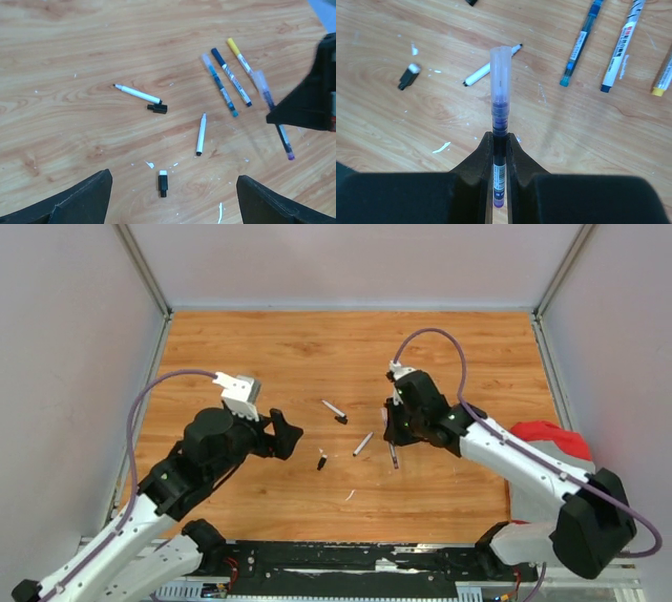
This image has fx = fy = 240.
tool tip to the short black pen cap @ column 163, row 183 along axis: 11 centimetres
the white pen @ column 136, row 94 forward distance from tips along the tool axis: 25 centimetres
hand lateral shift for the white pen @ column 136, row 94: left by 7 centimetres
